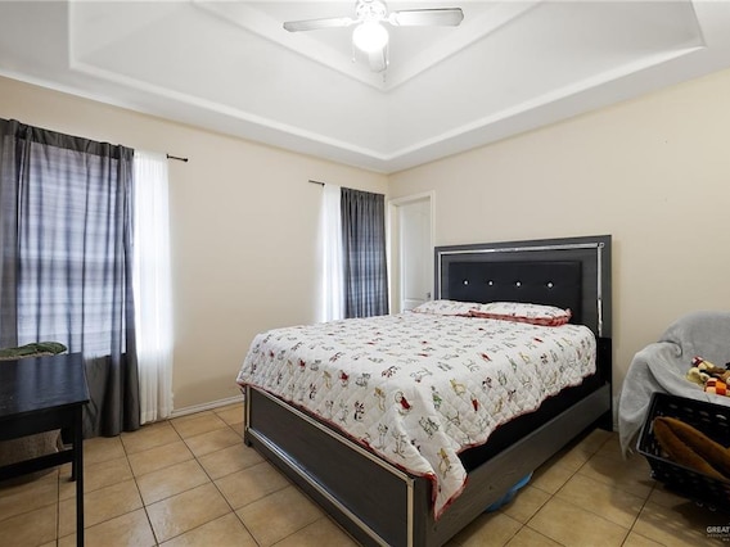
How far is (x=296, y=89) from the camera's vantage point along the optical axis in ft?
10.2

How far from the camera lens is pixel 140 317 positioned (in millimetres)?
2884

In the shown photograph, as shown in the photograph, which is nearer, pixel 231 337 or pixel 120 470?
pixel 120 470

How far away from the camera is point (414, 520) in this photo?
135 centimetres

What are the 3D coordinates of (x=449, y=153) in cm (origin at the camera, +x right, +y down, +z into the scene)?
(93, -133, 391)

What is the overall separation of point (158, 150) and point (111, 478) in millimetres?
2425

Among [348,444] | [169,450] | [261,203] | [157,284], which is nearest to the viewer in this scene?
[348,444]

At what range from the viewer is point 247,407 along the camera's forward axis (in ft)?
8.23

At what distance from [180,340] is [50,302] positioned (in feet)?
3.07

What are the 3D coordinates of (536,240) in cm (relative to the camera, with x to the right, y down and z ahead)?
(154, -29, 316)

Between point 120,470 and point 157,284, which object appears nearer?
point 120,470

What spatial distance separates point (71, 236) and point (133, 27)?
4.87ft

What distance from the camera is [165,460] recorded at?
7.73ft

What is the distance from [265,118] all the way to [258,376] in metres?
2.25

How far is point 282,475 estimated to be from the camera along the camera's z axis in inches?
85.1

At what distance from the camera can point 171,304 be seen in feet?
9.99

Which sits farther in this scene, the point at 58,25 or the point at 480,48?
the point at 480,48

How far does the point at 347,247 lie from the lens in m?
4.13

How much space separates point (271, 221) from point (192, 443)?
2.08m

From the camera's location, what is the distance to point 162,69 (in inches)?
102

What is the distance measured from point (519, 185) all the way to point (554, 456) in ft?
7.49

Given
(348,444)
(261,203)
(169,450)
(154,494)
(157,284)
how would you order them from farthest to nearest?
1. (261,203)
2. (157,284)
3. (169,450)
4. (154,494)
5. (348,444)

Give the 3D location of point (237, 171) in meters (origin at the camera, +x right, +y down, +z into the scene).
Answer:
(-1.23, -0.98, 3.43)
